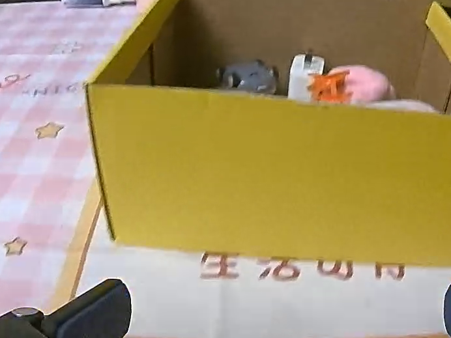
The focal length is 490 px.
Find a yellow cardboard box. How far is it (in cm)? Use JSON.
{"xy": [303, 178], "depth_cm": 26.8}
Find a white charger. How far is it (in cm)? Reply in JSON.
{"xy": [303, 71], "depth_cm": 41.5}
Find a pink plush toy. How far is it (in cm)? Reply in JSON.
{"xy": [362, 84], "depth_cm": 39.0}
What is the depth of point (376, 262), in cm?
31.1
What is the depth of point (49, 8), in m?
0.659
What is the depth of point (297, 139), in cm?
25.2
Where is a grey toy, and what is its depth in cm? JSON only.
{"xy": [247, 75], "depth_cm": 40.5}
